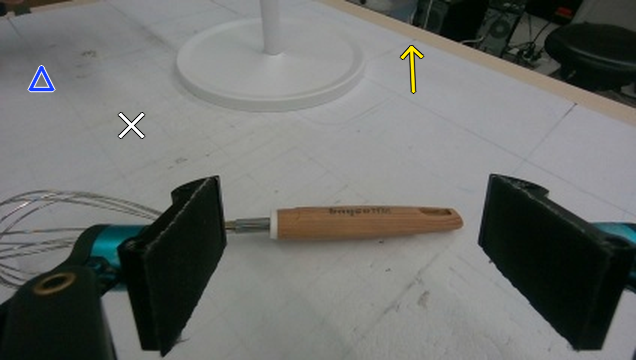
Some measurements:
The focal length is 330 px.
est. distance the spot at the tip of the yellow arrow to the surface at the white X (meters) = 0.33
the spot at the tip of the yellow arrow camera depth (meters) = 0.41
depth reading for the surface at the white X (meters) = 0.28
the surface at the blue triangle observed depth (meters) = 0.33
